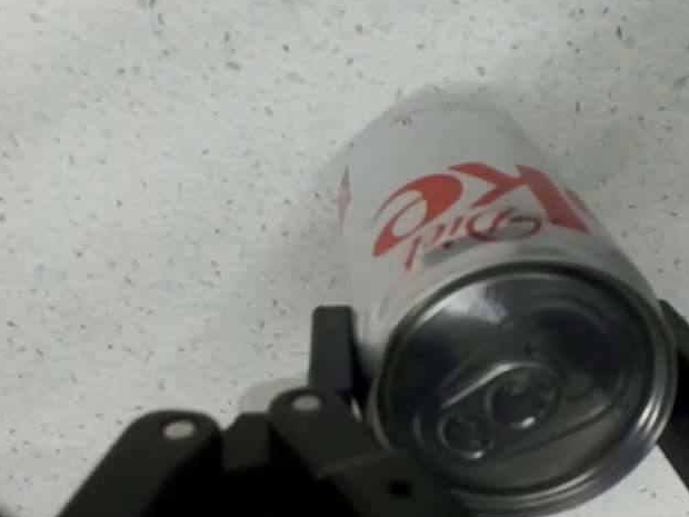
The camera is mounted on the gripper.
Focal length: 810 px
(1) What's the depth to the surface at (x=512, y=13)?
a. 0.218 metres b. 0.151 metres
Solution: a
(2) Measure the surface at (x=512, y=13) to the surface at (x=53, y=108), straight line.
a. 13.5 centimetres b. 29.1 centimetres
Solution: a
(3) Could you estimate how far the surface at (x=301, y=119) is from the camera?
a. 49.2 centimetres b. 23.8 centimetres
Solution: b
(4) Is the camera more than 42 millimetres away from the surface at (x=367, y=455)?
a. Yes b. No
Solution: a
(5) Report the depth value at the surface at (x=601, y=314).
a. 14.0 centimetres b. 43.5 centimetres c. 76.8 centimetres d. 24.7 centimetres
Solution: a
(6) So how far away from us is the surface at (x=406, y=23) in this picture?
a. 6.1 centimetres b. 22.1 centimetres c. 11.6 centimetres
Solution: b
